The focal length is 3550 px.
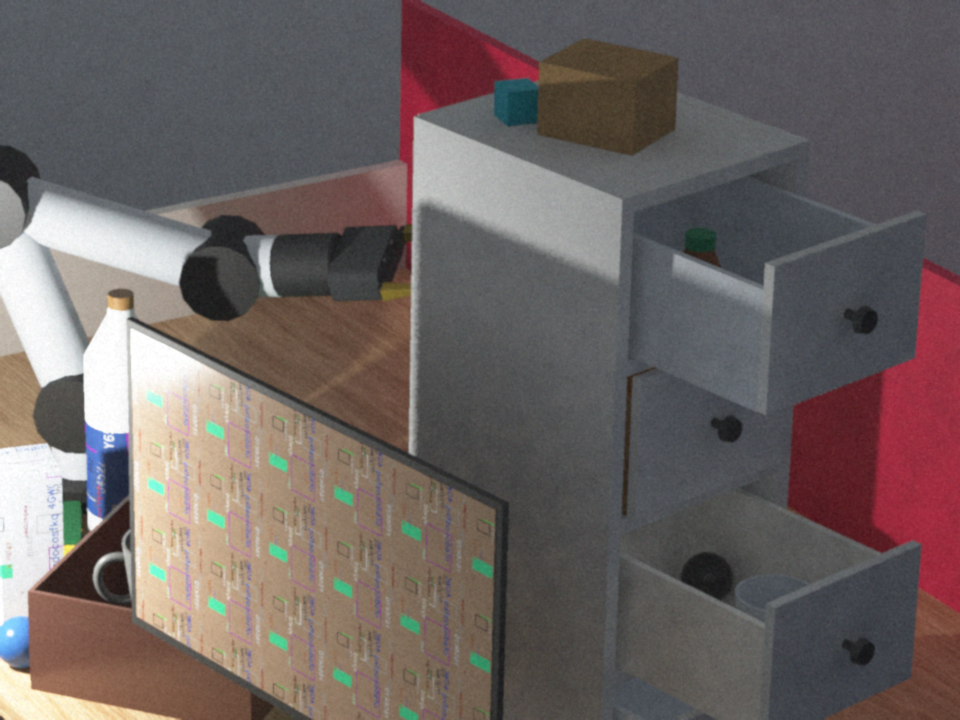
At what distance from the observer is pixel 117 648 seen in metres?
3.797

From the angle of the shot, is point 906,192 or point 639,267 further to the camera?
point 906,192

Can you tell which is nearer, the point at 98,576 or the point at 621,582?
the point at 621,582

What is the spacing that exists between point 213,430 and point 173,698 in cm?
38.6

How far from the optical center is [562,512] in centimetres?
350.4

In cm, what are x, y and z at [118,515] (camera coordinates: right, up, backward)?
(-40.8, -17.5, -400.0)

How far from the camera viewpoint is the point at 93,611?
3.789 metres

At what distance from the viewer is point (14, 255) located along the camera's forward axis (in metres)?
4.151

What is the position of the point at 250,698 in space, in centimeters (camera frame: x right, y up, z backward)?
(-24.3, -35.9, -376.2)

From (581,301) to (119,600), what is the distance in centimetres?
74.7

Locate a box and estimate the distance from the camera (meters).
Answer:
(607,96), 3.420 meters

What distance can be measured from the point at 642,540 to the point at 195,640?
474 mm

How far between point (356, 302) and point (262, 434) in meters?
1.397

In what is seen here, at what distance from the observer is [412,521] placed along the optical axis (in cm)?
334.4

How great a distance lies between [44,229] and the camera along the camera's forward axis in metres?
4.149

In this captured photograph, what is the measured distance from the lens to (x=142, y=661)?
12.440 feet

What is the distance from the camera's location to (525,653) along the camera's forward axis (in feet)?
11.830

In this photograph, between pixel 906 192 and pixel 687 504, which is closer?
pixel 687 504
